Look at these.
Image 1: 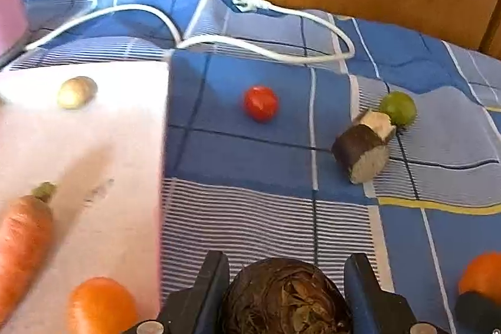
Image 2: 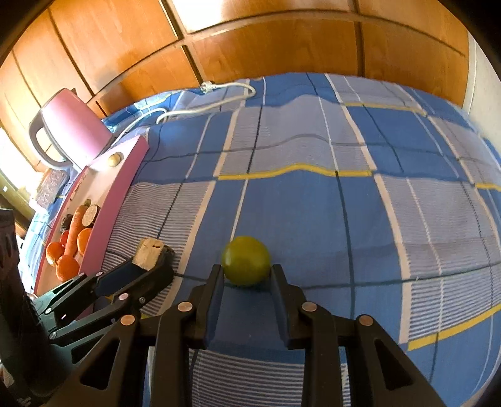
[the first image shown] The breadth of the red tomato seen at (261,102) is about 2.9 centimetres.
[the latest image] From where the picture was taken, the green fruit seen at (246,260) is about 11.5 centimetres away.
